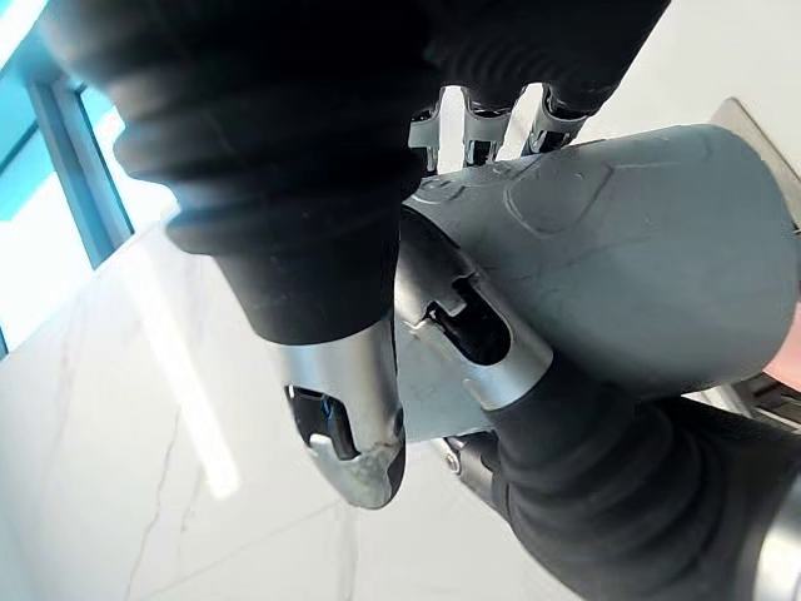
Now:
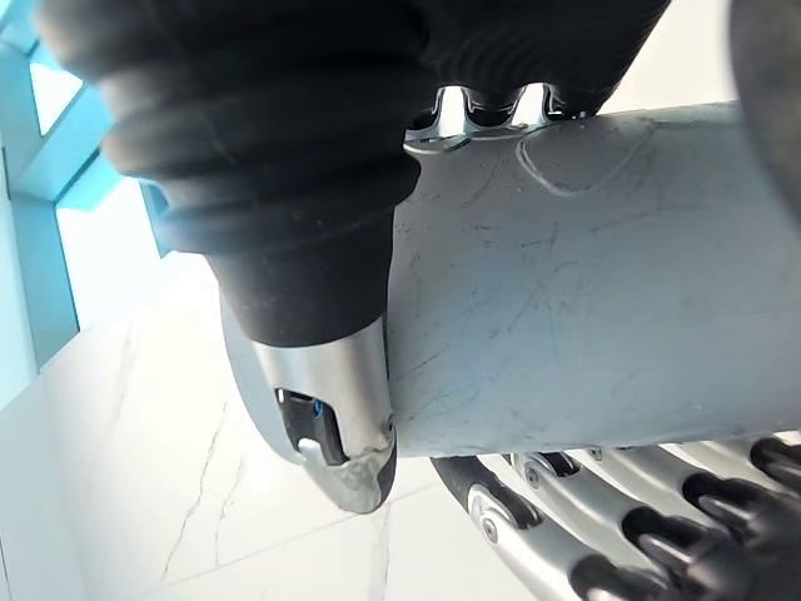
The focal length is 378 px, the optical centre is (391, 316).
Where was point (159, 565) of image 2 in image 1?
[119, 583]
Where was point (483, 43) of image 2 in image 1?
on the gripper
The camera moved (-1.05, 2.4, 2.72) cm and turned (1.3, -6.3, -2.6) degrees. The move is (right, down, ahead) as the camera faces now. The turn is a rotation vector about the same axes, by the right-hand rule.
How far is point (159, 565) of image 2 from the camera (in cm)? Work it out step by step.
Same point in image 1: (119, 583)
Lens distortion: small
Corrected for the turn = (119, 583) rotated by (-1.3, 6.3, 2.6) degrees = (163, 566)
Shift in x = 163 - 159 = 4 px, too small to triangulate
Depth: about 78.7 cm
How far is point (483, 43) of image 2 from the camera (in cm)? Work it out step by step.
Same point in image 1: it moves with the camera, so can't triangulate
Depth: about 6.0 cm
